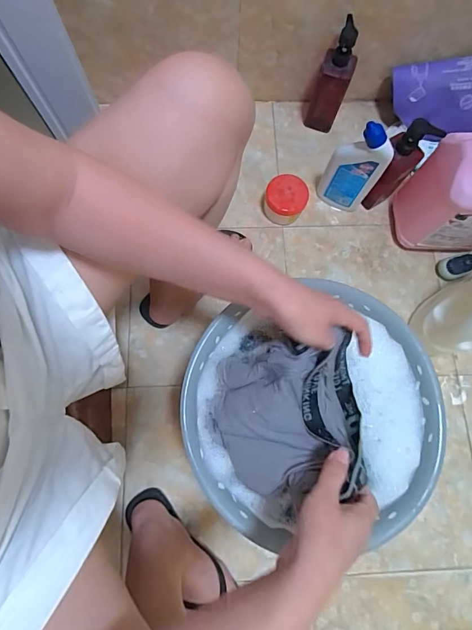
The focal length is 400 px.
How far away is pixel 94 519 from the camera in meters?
0.388

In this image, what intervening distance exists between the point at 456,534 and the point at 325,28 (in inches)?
30.61

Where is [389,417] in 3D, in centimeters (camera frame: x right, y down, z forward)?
(17.8, 11.2, 47.7)

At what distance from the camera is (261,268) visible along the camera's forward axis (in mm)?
335

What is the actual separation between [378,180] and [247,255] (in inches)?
15.21

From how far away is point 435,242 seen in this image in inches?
25.31

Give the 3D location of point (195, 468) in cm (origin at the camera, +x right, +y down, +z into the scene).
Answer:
(-4.4, 16.0, 45.1)

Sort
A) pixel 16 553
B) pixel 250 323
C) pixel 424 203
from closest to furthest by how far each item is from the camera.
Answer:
pixel 16 553 < pixel 250 323 < pixel 424 203

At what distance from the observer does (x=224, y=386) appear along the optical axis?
485 millimetres

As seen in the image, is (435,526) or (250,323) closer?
(250,323)

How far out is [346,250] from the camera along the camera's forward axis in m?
0.702

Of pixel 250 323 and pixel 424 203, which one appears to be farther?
pixel 424 203

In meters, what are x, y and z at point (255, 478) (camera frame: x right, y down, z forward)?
(0.021, 0.171, 0.454)

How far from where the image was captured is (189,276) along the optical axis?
0.336 m

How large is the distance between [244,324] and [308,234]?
292 mm

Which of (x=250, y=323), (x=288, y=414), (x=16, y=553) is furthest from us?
(x=250, y=323)

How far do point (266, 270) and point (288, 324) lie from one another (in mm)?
53

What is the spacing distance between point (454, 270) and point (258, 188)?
364mm

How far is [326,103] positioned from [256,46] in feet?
0.483

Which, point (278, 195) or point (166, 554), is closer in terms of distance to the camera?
point (166, 554)

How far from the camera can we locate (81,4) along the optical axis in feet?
1.536

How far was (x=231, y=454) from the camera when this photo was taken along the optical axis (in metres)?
0.462

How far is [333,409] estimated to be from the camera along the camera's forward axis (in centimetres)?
45.4
